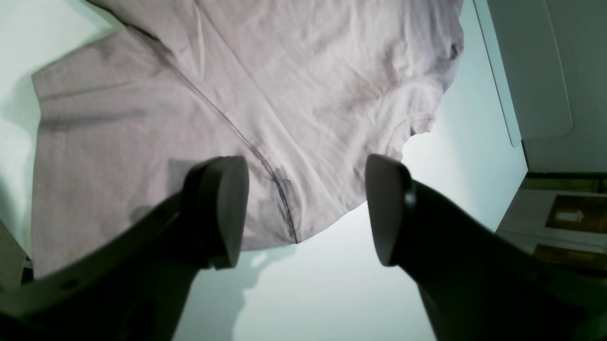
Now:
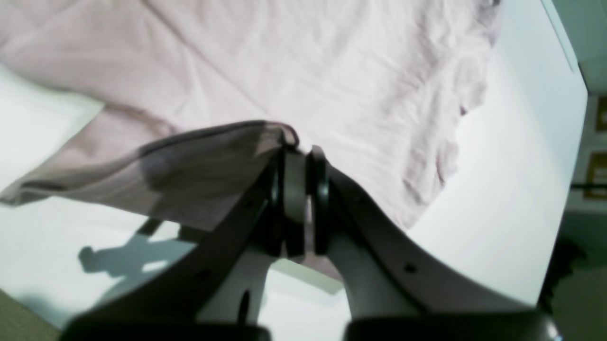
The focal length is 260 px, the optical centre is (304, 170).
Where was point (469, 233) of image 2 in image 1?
hidden
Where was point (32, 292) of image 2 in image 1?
out of view
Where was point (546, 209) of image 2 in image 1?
hidden
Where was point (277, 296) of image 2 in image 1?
hidden
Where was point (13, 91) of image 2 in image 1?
out of view
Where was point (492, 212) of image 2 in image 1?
hidden
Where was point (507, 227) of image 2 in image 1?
hidden
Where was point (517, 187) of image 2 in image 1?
hidden
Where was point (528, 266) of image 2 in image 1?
hidden
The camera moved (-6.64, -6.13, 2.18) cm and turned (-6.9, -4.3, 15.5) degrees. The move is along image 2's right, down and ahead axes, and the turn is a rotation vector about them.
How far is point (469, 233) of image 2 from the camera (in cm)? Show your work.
Match in image 1: hidden, so can't triangulate
Depth ≈ 36.9 cm
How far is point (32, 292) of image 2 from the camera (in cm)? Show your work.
Match in image 1: out of view, so can't triangulate
Depth ≈ 14.1 cm
